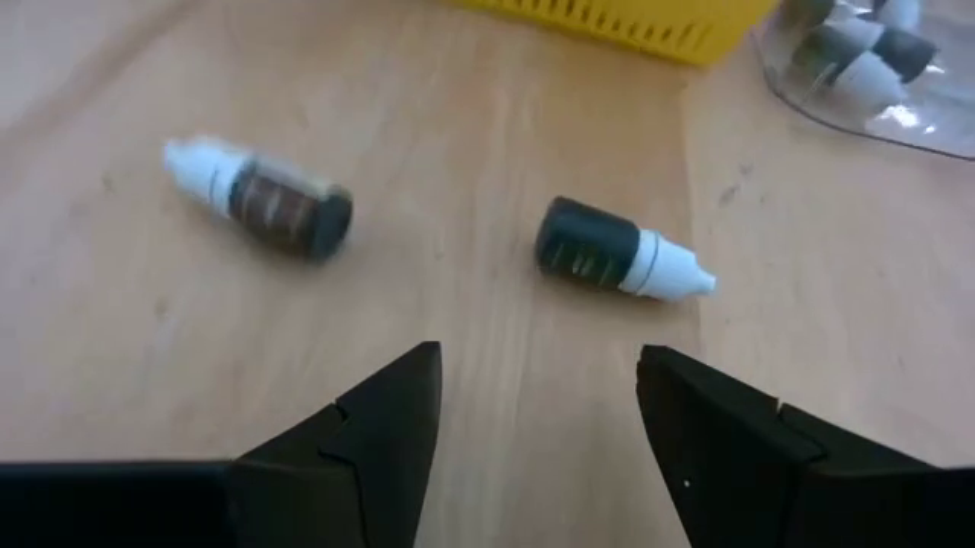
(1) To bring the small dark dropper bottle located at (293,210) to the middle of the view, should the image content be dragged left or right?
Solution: Right.
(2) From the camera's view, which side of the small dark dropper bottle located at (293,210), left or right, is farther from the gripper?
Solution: Left.
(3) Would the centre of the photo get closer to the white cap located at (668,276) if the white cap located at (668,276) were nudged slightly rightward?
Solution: No.
